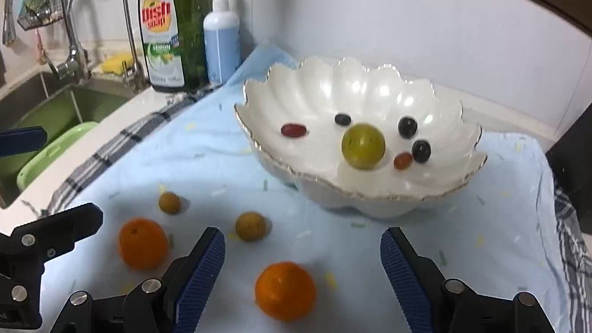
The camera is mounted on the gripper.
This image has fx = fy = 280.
Question: Suppose someone exchanges the positions of the green fruit at pixel (x=361, y=143) and the green dish soap bottle at pixel (x=174, y=7); where would the green dish soap bottle at pixel (x=174, y=7) sit relative to the green fruit at pixel (x=361, y=143) in the photo, right or left?
1: right
2: left
Answer: 1

Question: Suppose a tracker confused the two and placed the green fruit at pixel (x=361, y=143) at the green dish soap bottle at pixel (x=174, y=7)'s location. In the image, is its error toward the right or left?
1: left
2: right
Answer: 1

Question: If the items were listed from top to bottom as they appear in the image, would the green fruit at pixel (x=361, y=143) come before the green dish soap bottle at pixel (x=174, y=7)?
1: no
2: yes
Answer: 1

